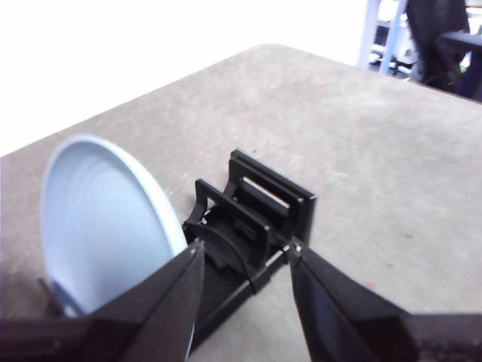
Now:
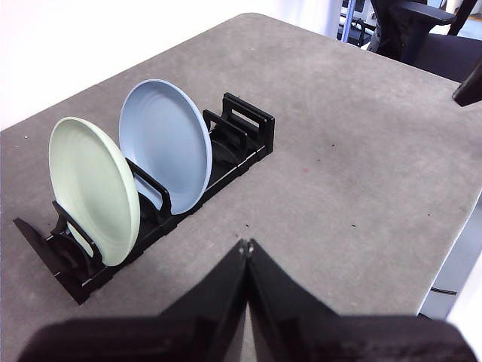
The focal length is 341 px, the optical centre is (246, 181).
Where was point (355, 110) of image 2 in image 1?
[432, 175]
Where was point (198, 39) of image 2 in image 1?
[203, 74]
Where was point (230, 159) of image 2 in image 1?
[237, 265]
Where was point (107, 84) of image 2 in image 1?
[72, 131]
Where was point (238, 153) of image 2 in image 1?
[253, 255]
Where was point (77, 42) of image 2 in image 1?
[26, 75]
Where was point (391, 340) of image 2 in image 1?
on the gripper
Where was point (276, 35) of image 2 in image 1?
[303, 69]
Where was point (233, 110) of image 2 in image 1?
[245, 178]
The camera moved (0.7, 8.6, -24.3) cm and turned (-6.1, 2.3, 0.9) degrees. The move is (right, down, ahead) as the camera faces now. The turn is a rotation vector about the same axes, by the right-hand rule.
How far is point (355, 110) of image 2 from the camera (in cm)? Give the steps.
Same point in image 1: (432, 175)
Lens distortion: small
Without the rotation = (432, 175) rotated by (6.1, -2.3, -0.9) degrees = (416, 136)
Disparity in x = 416 − 355 = 61 px
Pixels from centre = 416 − 246 = 170 px
Depth = (focal length × move right − pixels from centre × move ahead) / disparity = (341 × 0.7 − 170 × (-24.3)) / 61 = (238.7 − (-4131)) / 61 = 4369.7 / 61 = 71.6 cm
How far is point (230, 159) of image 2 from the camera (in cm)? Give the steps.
Same point in image 1: (237, 265)
Lens distortion: small
Without the rotation = (237, 265) rotated by (6.1, -2.3, -0.9) degrees = (225, 228)
Disparity in y = 228 − 159 = 69 px
Pixels from centre = 228 − 181 = 47 px
Depth = (focal length × move down − pixels from centre × move ahead) / disparity = (341 × 8.6 − 47 × (-24.3)) / 69 = (2932.6 − (-1142.1)) / 69 = 4074.7 / 69 = 59.1 cm
